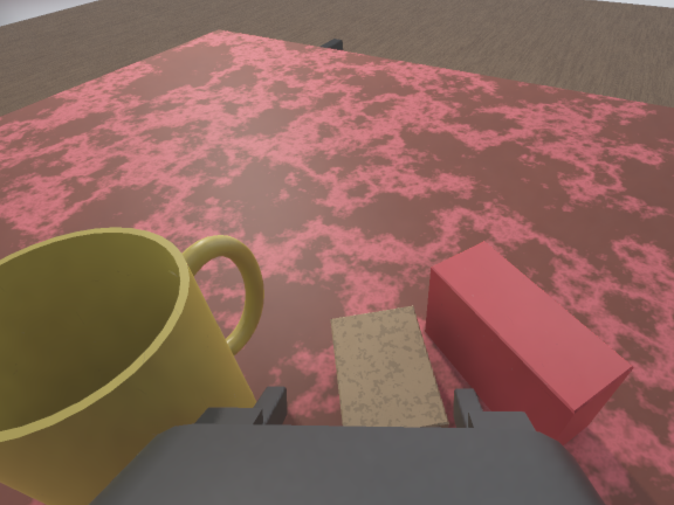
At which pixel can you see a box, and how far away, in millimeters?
[385, 371], 201 millimeters

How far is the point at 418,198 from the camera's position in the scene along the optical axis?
1.141ft

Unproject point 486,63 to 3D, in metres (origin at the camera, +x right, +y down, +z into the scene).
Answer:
(0.967, -1.211, 2.524)

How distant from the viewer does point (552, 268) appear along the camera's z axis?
0.276 meters

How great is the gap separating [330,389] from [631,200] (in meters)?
0.292

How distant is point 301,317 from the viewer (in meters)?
0.270

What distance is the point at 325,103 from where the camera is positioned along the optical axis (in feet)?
1.621

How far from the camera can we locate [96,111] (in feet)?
1.708

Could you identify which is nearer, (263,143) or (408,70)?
(263,143)

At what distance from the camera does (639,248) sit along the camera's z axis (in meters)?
0.281

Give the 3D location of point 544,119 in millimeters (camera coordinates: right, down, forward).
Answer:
(230, -146, 427)

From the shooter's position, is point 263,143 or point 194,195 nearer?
point 194,195

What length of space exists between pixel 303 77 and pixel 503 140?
28.8cm

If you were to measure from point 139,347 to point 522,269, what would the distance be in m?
0.241

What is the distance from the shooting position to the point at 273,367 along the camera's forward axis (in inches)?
9.70

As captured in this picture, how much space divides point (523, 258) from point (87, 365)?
26.9 cm

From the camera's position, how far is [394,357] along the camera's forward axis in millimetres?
205

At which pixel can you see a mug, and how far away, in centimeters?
(67, 350), 19.8 centimeters
